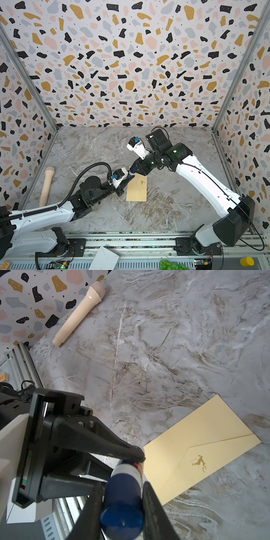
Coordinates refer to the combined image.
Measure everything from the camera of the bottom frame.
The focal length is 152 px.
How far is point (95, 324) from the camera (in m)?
0.493
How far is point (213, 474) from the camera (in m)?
0.292
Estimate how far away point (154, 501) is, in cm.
7.5
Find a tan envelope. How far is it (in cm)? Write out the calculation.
Position in the image: (201, 448)
Edge pixels: (146, 477), (239, 418)
Size in pixels = √((239 - 146)² + (477 - 418)²) = 110 px
Physical size ≈ 22.0 cm
Distance from the camera = focal length · physical size / size in pixels = 152 · 22.0 / 110 = 30.4 cm
